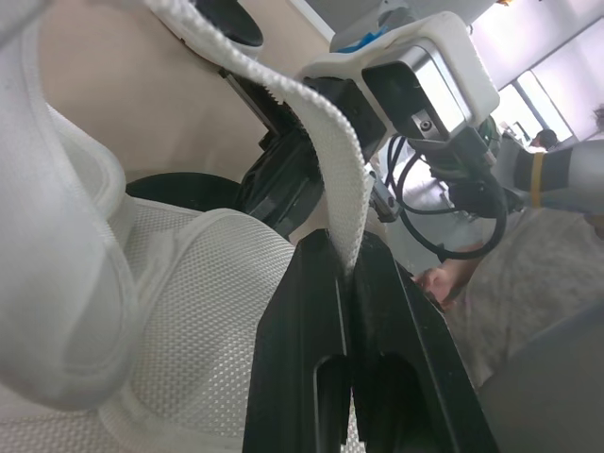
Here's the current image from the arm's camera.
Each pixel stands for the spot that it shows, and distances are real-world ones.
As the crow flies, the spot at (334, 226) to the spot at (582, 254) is 91.5 cm.
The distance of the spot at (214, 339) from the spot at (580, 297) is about 88.0 cm.
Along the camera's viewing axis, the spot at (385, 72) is 15.2 cm out.
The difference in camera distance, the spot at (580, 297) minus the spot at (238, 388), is 66.0 cm.
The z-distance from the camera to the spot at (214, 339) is 9.5 cm.
